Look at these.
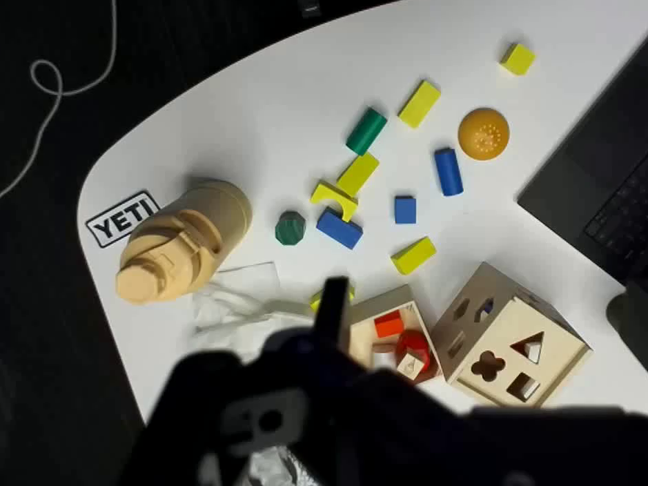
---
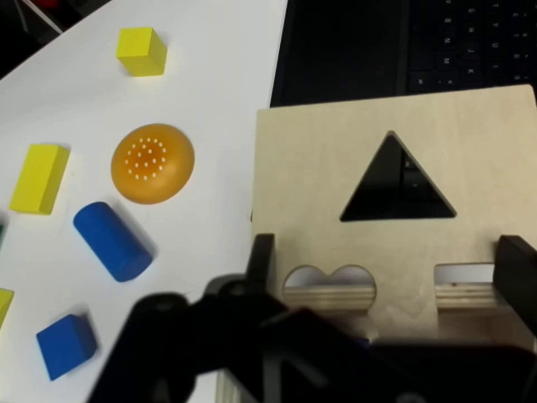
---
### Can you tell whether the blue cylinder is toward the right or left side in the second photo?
left

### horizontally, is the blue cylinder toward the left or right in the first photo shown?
right

